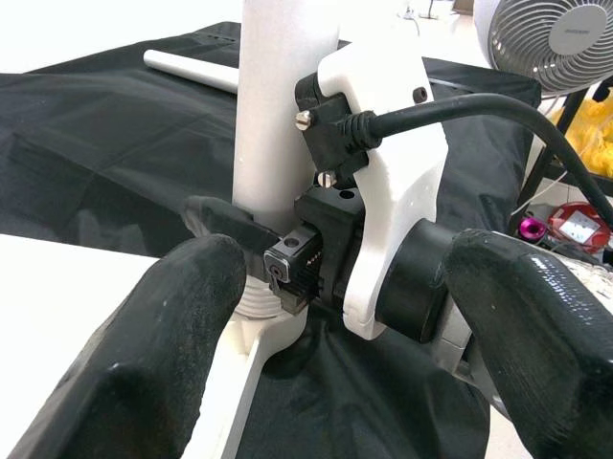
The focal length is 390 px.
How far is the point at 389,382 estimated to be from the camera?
0.20 meters

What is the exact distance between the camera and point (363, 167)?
0.12 m

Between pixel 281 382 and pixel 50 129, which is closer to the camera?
pixel 281 382

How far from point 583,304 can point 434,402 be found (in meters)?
0.16

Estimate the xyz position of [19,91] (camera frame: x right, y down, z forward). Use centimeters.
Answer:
(-31.3, -14.6, 41.0)

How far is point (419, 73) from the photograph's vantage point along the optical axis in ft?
0.44

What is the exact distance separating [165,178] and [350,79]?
0.25m

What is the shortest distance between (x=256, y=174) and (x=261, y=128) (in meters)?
0.02

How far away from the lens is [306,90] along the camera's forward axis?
12.9 cm

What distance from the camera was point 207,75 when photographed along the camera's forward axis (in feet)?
1.38

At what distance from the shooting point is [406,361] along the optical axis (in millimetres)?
214

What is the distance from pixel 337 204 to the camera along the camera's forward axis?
0.480 feet

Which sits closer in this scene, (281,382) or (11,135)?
(281,382)

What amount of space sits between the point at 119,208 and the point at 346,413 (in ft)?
0.72

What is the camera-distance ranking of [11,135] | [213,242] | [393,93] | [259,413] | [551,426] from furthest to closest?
[11,135] → [259,413] → [393,93] → [213,242] → [551,426]

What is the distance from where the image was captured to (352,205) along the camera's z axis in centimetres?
14.5

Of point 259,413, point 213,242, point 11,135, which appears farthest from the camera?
point 11,135

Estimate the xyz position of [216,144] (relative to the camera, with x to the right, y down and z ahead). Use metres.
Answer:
(-0.089, -0.077, 0.361)

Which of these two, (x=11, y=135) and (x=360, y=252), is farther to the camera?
(x=11, y=135)

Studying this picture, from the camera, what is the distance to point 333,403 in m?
0.20

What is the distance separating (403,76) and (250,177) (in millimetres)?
77

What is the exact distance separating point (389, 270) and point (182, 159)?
0.26 m

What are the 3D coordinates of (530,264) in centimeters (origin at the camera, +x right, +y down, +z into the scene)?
(4.0, 0.7, 7.1)
